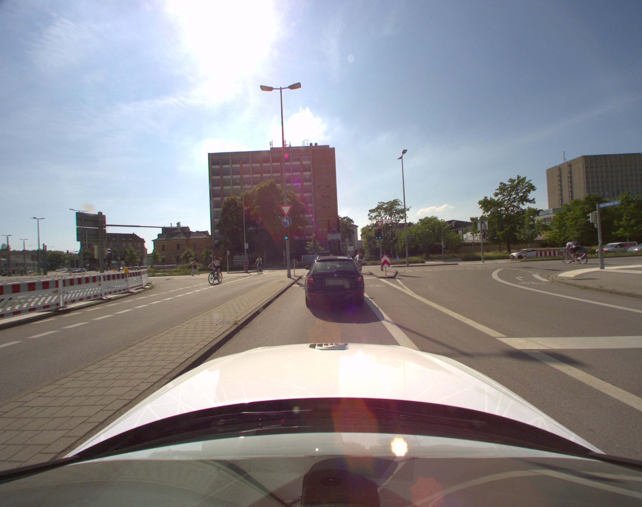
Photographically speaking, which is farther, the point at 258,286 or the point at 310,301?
the point at 258,286

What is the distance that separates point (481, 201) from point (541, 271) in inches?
1638

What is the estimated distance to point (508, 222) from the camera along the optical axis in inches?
1705

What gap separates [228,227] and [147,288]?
39889 millimetres

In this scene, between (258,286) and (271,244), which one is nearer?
(258,286)

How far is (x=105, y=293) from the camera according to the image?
10.4m

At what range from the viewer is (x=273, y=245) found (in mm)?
52579

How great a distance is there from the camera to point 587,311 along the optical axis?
5.85 meters

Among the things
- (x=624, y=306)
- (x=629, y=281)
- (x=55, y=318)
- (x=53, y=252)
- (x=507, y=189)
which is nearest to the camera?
(x=624, y=306)

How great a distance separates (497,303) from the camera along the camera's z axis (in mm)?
6933

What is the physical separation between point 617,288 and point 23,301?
83.3 feet

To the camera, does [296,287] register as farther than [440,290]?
Yes

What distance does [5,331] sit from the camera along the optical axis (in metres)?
6.19

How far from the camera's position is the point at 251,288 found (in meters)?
11.3

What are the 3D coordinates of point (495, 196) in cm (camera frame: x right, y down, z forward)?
(3560, -1143, 5013)

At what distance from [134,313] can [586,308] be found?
1243 cm

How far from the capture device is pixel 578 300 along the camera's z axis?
6.98 metres

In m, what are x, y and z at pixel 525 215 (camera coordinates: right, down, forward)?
(36.61, -6.68, 43.97)

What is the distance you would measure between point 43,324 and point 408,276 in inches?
599

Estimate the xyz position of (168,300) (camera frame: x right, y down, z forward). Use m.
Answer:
(-6.04, 1.85, 9.24)

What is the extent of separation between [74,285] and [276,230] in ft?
145

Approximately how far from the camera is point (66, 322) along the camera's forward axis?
6674 mm

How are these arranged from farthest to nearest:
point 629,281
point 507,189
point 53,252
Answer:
point 53,252, point 507,189, point 629,281
